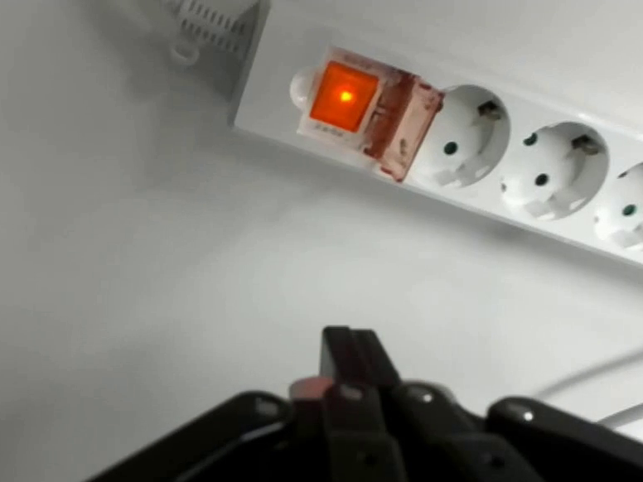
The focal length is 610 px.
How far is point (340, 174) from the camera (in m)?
0.279
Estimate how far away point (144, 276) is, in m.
0.308
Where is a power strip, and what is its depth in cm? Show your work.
Pixel: (535, 164)
Edge pixels: (491, 216), (537, 93)
Apparent size = √((537 - 491)² + (216 - 93)²) = 131 px
Actual size ≈ 4.9 cm
Depth = focal length · actual size / apparent size = 610 · 4.9 / 131 = 22.8 cm
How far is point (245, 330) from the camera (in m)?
0.322
